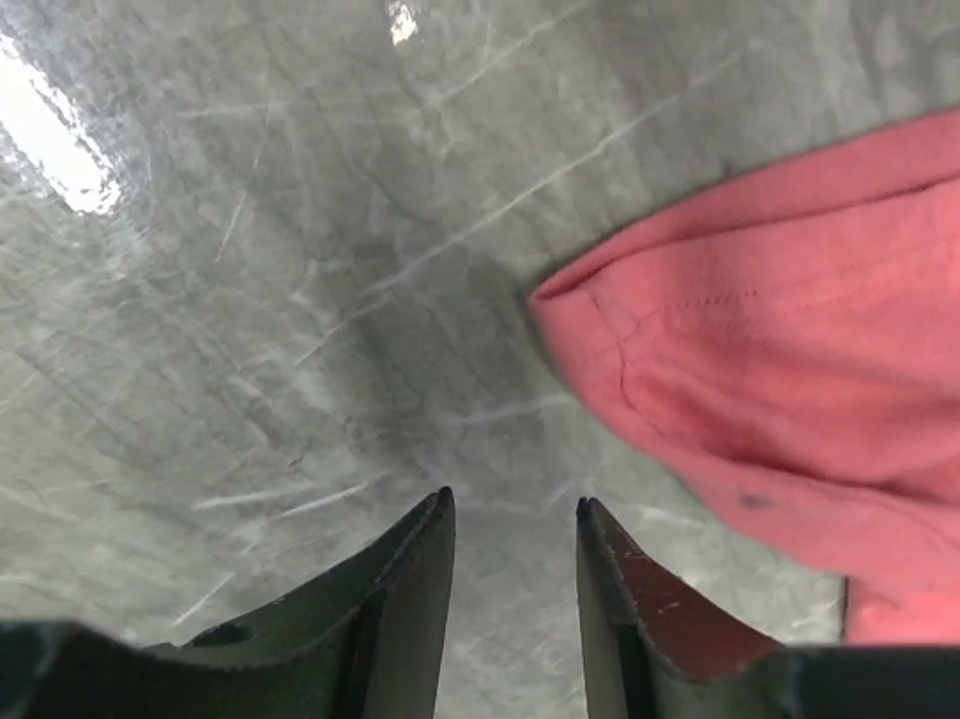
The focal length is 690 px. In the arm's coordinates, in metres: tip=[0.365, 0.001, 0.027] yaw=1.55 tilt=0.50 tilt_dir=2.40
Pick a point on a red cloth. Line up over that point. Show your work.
Red cloth: pixel (856, 336)
Going straight down, the gripper lands at: (494, 472)
Offset right in the image: about 0.089 m
Offset up in the image: about 0.027 m
Image right, in the arm's axes = (cos(yaw), sin(yaw)) = (cos(1.55), sin(1.55)) = (0.021, 1.000)
Image up, in the arm's axes = (-sin(yaw), cos(yaw)) = (-1.000, 0.021)
Move = offset right * image right + offset up * image up = 0.089 * (0.021, 1.000) + 0.027 * (-1.000, 0.021) = (-0.025, 0.090) m
Goal = tip + move = (0.365, 0.001) + (-0.025, 0.090) = (0.340, 0.091) m
Distance to move = sqrt((-0.025)^2 + 0.090^2) = 0.093 m
Lined up already (within 0.02 m)? 0.093 >= 0.02, so no
